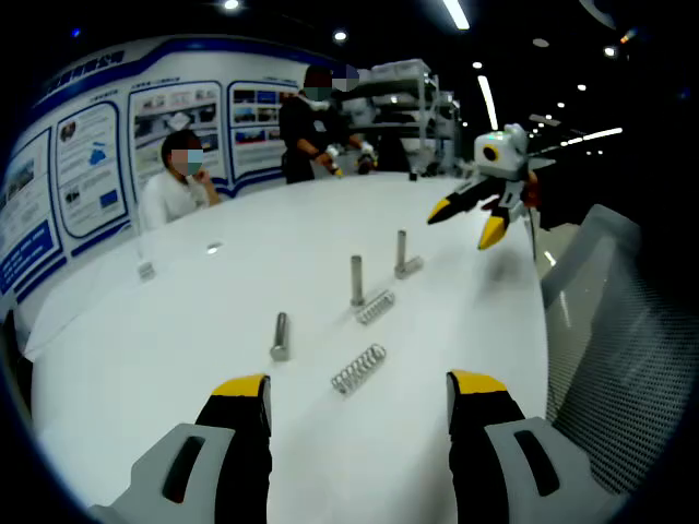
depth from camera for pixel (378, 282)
30.4 centimetres
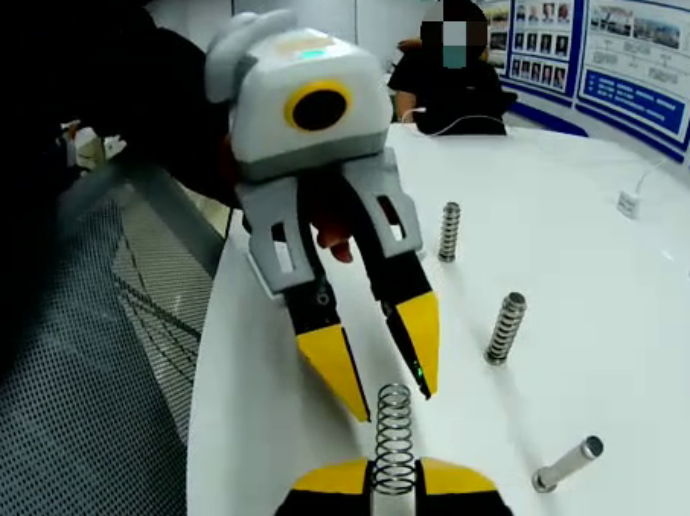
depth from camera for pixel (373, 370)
20.4 centimetres
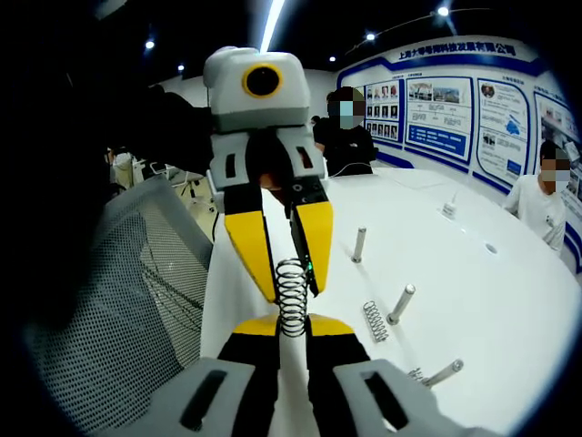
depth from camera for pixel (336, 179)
66.9 centimetres
